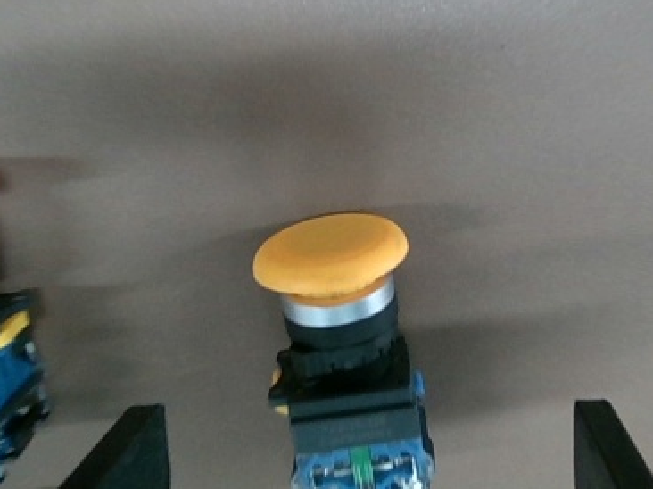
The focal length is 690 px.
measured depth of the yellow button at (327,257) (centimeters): 17.3
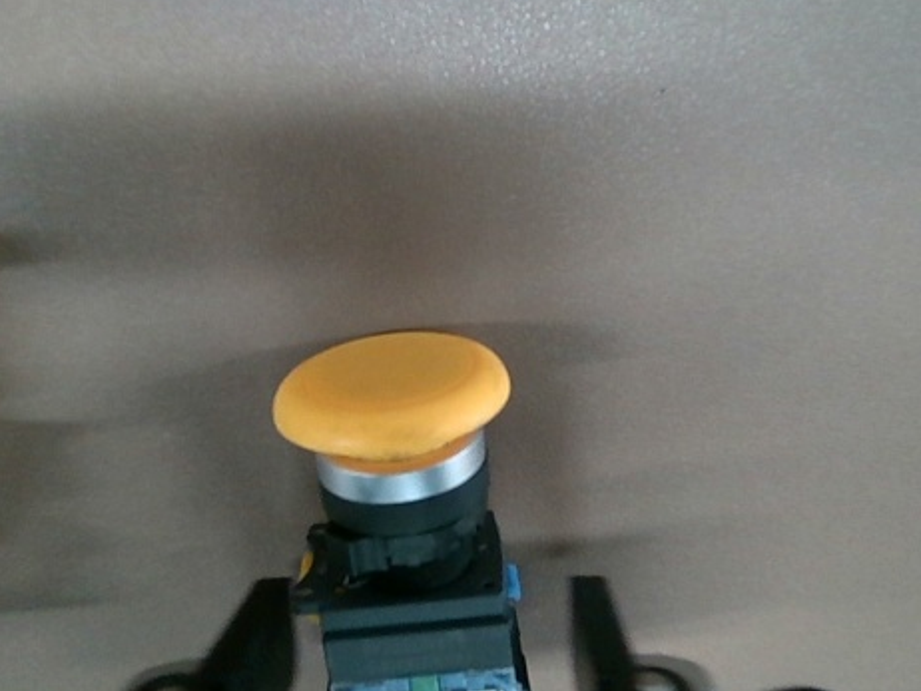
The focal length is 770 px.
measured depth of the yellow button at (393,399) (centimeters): 12.7
